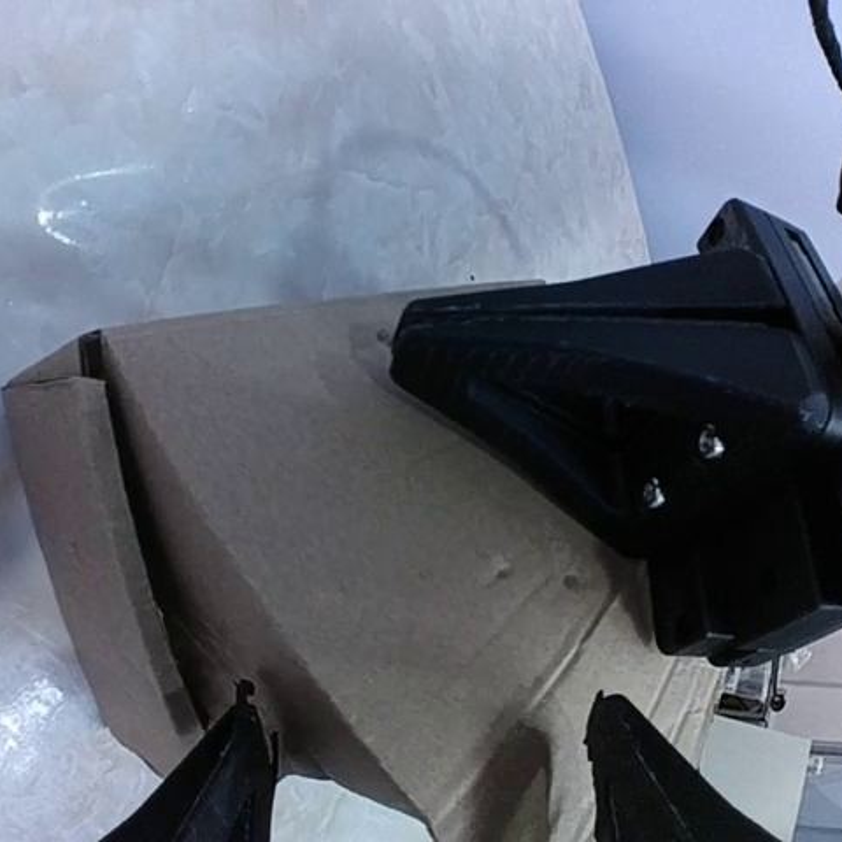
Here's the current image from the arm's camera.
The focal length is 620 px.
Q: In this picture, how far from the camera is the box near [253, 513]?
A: 89mm
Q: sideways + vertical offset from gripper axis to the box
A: 26mm to the left and 36mm up
